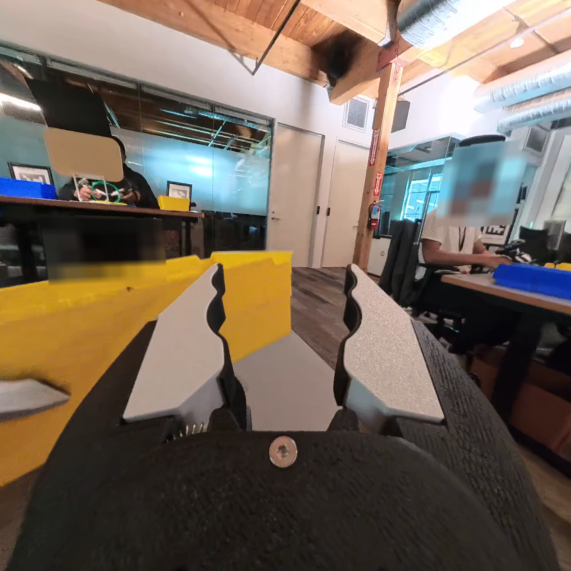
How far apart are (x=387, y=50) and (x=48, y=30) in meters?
3.858

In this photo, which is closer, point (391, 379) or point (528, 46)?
point (391, 379)

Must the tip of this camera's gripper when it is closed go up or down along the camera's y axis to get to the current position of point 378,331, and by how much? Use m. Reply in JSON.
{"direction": "down", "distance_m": 0.030}

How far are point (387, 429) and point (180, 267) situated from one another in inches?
14.89

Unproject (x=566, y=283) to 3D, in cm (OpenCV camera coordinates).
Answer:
(118.3, -0.9, 101.0)

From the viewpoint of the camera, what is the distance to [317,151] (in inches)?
169.63

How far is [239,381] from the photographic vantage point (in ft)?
1.112

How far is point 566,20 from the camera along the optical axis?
2829 millimetres

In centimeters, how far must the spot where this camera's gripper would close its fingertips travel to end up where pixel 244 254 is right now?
20.9

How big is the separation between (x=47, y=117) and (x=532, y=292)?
2.504m

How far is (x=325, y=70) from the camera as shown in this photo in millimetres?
3834

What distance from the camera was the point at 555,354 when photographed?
1.285m

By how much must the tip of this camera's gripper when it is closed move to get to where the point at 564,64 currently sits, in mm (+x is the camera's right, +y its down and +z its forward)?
(3255, -2568, 2640)

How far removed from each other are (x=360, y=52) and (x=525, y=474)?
191.33 inches

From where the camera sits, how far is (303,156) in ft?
13.844

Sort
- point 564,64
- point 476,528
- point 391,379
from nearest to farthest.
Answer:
point 476,528 → point 391,379 → point 564,64

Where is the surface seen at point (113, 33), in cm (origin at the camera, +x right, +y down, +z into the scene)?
(-200.9, -294.0, 279.8)

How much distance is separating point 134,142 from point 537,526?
4.280 metres

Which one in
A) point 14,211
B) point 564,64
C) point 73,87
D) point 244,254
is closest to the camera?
point 244,254

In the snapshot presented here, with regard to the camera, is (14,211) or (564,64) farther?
(564,64)

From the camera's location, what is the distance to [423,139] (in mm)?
4134

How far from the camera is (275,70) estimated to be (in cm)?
360.8

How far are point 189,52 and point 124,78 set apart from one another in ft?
2.918

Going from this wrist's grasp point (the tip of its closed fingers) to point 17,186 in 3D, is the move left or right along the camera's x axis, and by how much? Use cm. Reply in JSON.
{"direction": "left", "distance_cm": 166.3}

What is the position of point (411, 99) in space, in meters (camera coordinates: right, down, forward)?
(2.222, -3.268, 4.216)

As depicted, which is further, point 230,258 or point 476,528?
point 230,258

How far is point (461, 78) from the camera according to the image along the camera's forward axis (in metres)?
3.628
